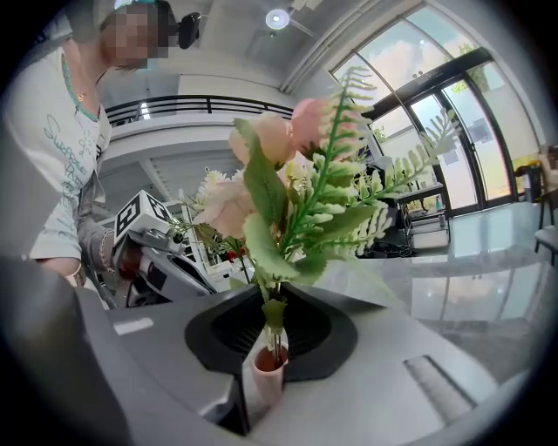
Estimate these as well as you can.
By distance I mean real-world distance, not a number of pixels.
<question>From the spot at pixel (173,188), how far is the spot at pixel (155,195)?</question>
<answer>54.9 cm</answer>
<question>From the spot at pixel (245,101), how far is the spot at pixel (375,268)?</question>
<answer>350.7 cm</answer>
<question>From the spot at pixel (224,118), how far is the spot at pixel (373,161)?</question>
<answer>283.3 cm</answer>
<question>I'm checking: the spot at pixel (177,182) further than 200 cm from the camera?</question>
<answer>yes</answer>
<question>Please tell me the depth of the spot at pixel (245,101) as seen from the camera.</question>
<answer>228.1 cm</answer>
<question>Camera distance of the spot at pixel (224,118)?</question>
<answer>169.4 cm</answer>
